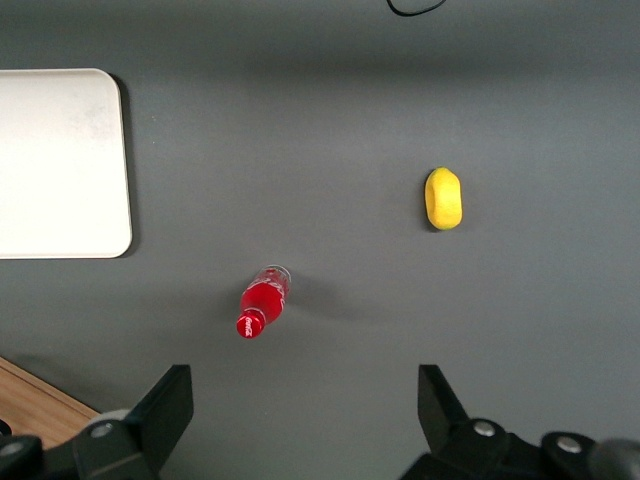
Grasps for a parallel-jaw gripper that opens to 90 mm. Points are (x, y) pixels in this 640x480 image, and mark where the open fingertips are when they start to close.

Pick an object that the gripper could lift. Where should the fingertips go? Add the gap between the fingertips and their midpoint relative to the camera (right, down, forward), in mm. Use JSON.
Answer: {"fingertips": [[414, 207], [466, 189]], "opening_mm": 77, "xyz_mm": [166, -60, 549]}

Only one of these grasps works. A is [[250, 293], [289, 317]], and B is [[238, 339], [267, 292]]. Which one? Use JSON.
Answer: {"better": "B", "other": "slips"}

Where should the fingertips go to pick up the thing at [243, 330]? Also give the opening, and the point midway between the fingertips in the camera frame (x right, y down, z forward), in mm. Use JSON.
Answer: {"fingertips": [[235, 305], [274, 326]], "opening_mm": 49, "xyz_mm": [-77, 84, 427]}

